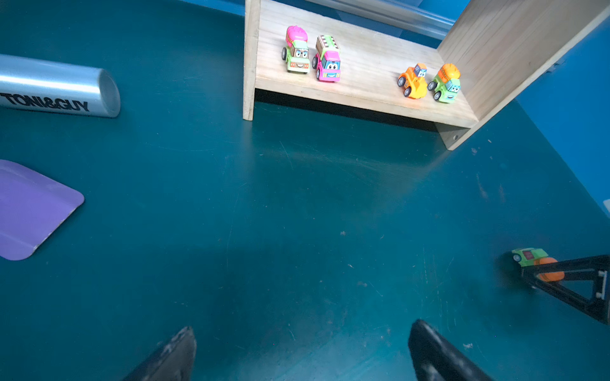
Along the camera's viewing axis, the point at (168, 235) is 21.6cm out.
In camera coordinates, the point at (71, 207) has a depth of 20.1cm.
Measured from the camera, the point at (227, 102) sits behind the point at (97, 125) by 6.7cm.
The point at (177, 273) is at a depth of 20.4cm.
Along the camera's viewing axis, the point at (162, 237) is 21.3cm out.
